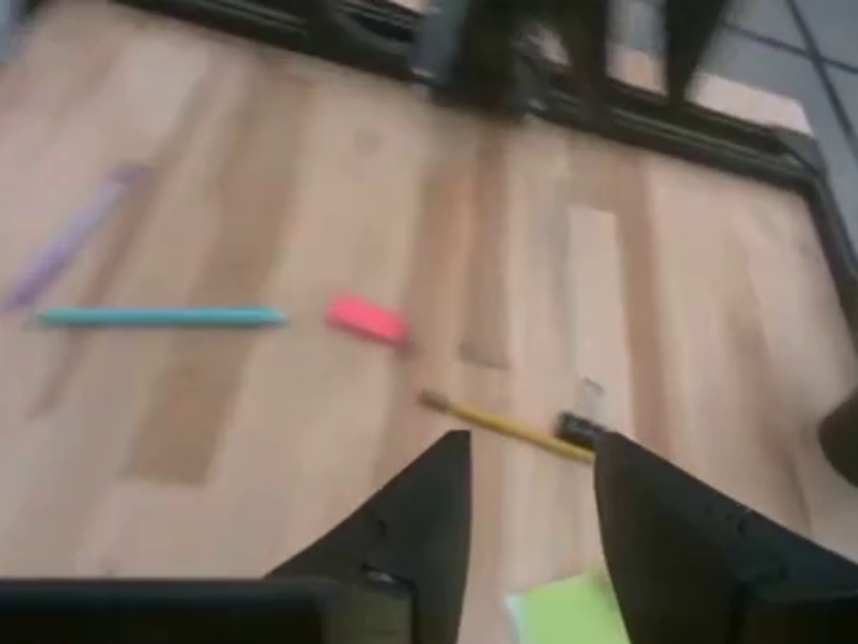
Prompt: Sideways, where's the teal pencil located at x=258, y=316 compared to the fingertips?
Response: left: 0.150 m

Prompt: After going 0.1 m forward, am I still short of the teal pencil located at x=258, y=316?
Response: yes

